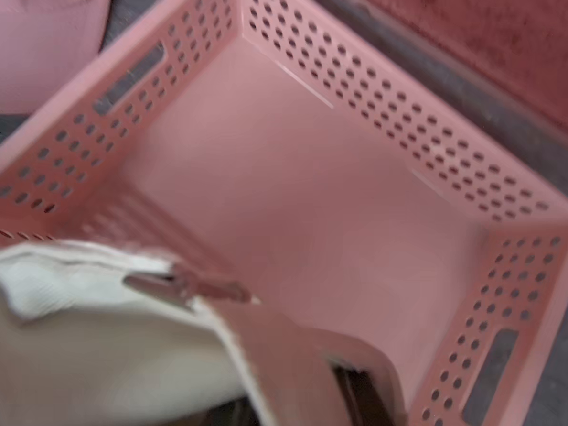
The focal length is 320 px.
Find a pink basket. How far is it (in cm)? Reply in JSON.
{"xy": [273, 155], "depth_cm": 29.6}
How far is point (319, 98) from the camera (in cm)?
31.4
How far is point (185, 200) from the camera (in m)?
0.277
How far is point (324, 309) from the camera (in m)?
0.271
